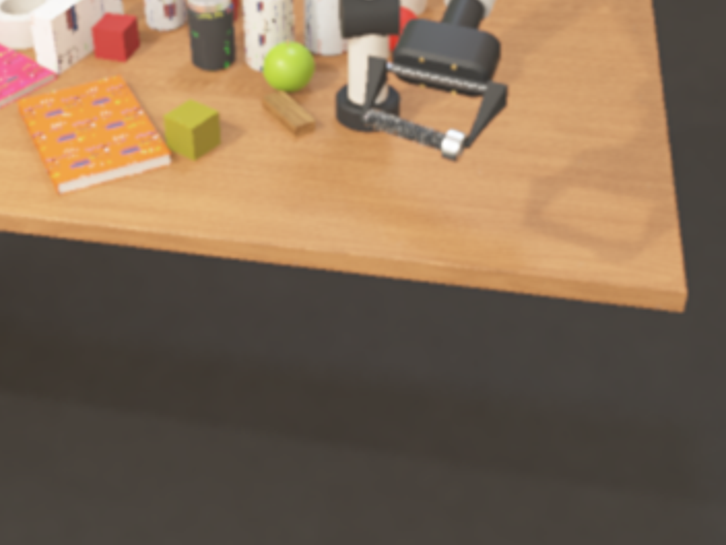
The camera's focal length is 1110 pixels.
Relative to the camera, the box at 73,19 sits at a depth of 157 cm.
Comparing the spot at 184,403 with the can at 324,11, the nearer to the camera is the can at 324,11.
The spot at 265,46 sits 156 cm from the camera.
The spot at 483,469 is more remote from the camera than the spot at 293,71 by 54 cm.
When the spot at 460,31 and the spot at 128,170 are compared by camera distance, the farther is the spot at 128,170.
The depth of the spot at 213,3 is 152 cm.
